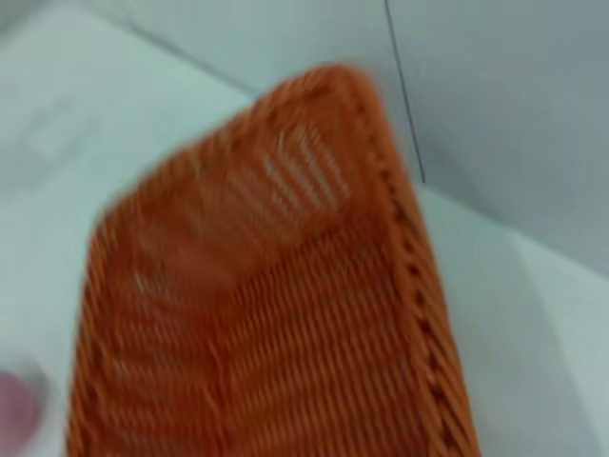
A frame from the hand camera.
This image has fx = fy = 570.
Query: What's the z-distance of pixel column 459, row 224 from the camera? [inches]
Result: I'd estimate 19.2 inches.
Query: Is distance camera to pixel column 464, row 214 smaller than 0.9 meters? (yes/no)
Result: Yes.
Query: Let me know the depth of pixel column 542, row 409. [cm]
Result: Looks like 38.9 centimeters.
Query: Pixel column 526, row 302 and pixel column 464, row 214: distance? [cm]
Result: Just about 9.4 centimeters.
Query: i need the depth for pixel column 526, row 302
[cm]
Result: I'd say 43.3 centimeters.
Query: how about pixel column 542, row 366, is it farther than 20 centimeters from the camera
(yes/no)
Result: Yes.
